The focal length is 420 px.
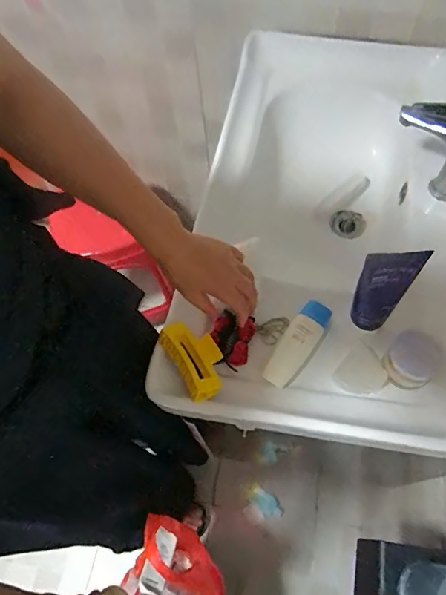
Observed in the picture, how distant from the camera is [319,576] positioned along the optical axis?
1.05 m

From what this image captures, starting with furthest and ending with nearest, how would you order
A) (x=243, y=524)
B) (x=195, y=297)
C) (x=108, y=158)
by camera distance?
(x=243, y=524)
(x=195, y=297)
(x=108, y=158)

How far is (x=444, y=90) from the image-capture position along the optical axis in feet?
2.49

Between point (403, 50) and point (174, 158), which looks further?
point (174, 158)

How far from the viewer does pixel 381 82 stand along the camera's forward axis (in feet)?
2.65

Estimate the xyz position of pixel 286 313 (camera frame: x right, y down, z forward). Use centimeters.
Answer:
(10.0, 2.7, 64.0)

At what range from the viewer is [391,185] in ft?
2.51

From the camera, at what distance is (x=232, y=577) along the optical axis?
1081mm

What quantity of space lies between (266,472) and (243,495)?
0.302 ft

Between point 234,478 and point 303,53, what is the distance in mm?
1080

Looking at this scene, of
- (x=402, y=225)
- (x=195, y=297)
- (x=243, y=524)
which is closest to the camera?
(x=195, y=297)

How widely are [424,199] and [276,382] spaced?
1.430 ft

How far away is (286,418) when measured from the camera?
515mm

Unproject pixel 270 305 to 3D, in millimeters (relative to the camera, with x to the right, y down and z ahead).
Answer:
(76, 14, 646)

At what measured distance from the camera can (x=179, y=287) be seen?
0.51m

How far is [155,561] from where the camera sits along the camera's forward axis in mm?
728

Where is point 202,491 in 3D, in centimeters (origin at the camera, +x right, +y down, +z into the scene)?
(-5.4, 55.7, 118.8)

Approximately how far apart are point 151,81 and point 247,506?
3.723ft

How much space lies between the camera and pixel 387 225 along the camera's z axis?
2.586 feet

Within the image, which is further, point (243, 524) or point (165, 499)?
point (243, 524)

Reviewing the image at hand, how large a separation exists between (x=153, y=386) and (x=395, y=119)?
626mm

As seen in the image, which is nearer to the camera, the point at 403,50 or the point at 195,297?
the point at 195,297

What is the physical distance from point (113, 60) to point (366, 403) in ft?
3.10
